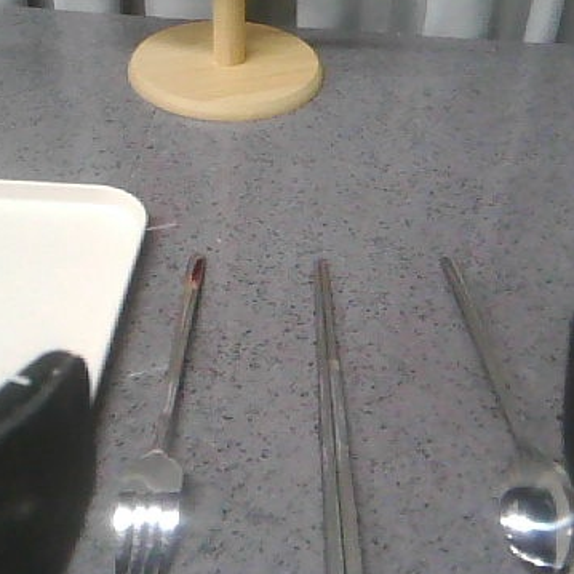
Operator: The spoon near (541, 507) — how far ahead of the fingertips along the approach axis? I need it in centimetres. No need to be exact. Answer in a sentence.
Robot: The fingertips would come level with the spoon near (541, 507) after a forward move of 16 centimetres.
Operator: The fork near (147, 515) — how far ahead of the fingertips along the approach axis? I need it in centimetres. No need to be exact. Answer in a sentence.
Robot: The fingertips would come level with the fork near (147, 515) after a forward move of 15 centimetres.
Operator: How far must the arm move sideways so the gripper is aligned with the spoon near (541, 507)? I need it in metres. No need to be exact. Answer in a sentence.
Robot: To be in line with the spoon near (541, 507), the fingertips should slide 0.09 metres right.
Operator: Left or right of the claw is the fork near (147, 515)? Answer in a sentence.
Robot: To reach the fork near (147, 515), the hand has to go left.
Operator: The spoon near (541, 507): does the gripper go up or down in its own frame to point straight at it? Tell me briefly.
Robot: You'd move down.
